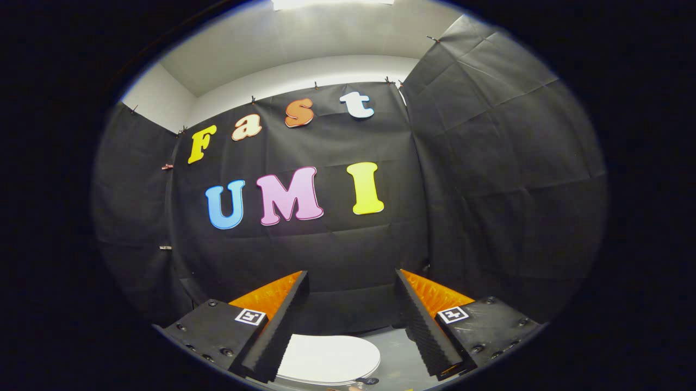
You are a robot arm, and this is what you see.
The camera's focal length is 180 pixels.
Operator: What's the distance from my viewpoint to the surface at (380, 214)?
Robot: Maybe 92.1 centimeters.
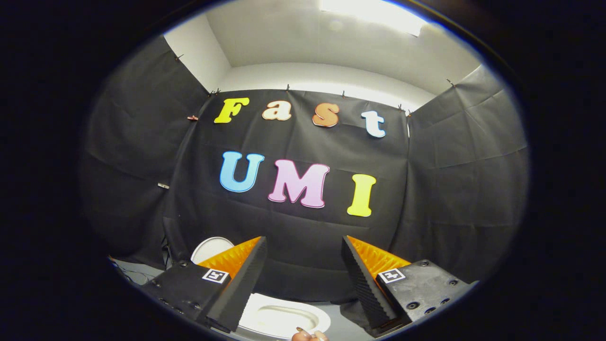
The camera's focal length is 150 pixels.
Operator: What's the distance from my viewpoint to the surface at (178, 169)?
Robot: Maybe 92.9 centimeters.
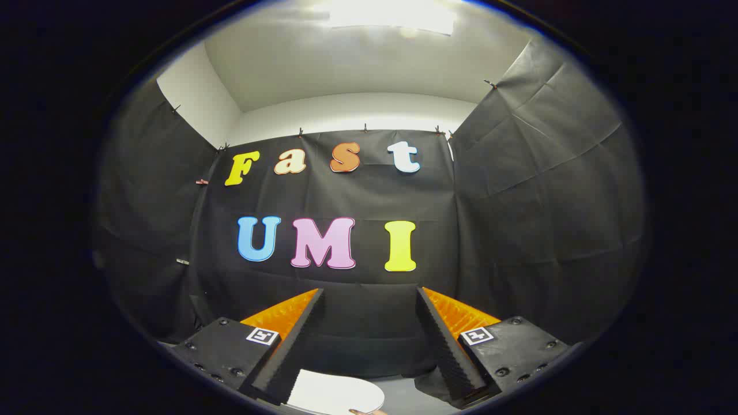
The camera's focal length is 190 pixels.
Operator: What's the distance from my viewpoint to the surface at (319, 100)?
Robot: Maybe 195.8 centimeters.
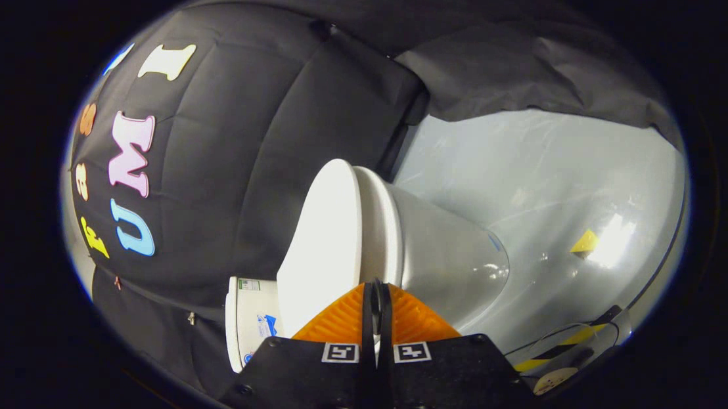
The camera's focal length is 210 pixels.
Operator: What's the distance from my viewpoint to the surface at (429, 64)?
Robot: Maybe 56.4 centimeters.
